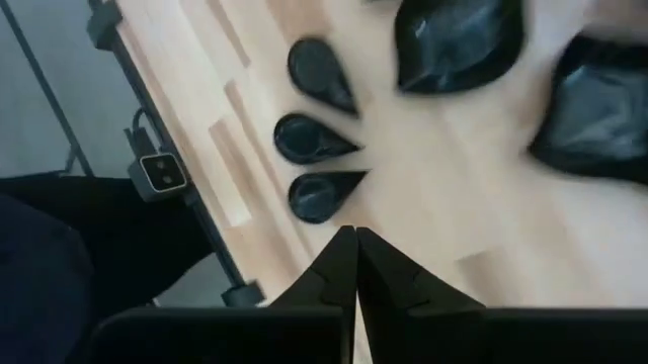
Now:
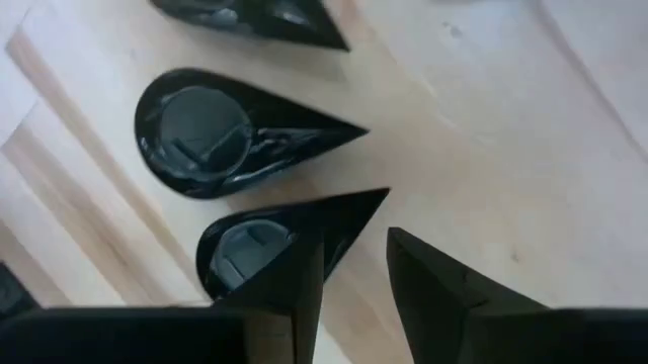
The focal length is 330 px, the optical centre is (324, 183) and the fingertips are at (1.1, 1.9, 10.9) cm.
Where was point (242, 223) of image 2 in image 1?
[311, 179]
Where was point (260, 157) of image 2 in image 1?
[323, 152]
